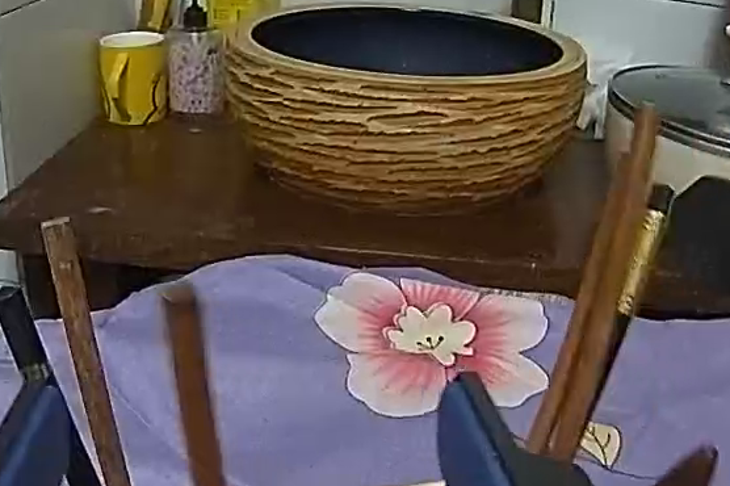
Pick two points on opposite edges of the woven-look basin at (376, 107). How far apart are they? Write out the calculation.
Actual size ≈ 33.6 cm
Opposite edges: (230, 96), (575, 122)
Size in the image = √((575 − 230)² + (122 − 96)²) = 346 px
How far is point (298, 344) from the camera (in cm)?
52.6
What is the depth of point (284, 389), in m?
0.49
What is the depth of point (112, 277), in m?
0.78
